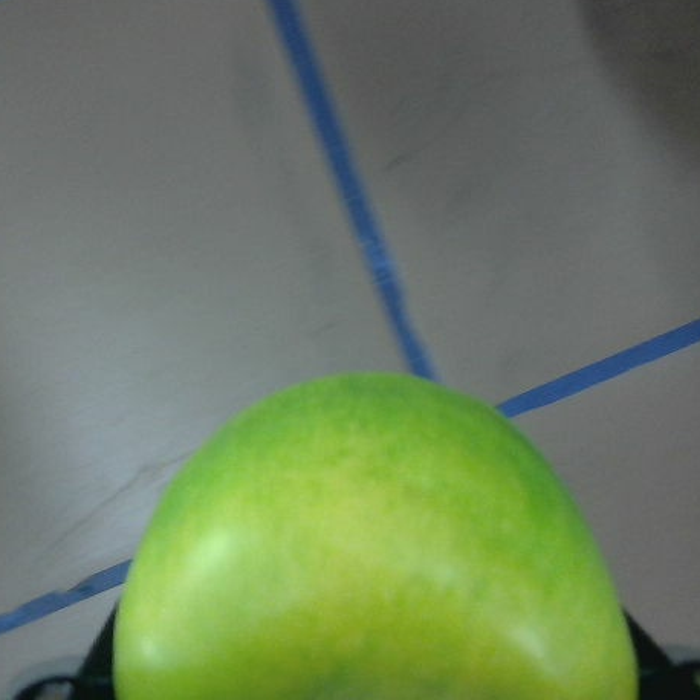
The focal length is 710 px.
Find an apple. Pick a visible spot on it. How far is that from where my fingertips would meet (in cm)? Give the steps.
Where the fingertips would meet: pixel (354, 589), depth ≈ 16.0 cm
Apple: pixel (366, 540), depth ≈ 9.9 cm
Forward = object depth - fingertip depth = 9.9 - 16.0 = -6.1 cm
Right of the fingertips ≈ -0.3 cm
Down from the fingertips ≈ -2.9 cm
Total distance = √(forward² + right² + down²) = √((-6.1)² + (-0.3)² + (-2.9)²) = 6.8 cm
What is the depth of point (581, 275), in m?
0.31
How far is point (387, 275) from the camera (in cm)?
30.0
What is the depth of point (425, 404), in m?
0.13
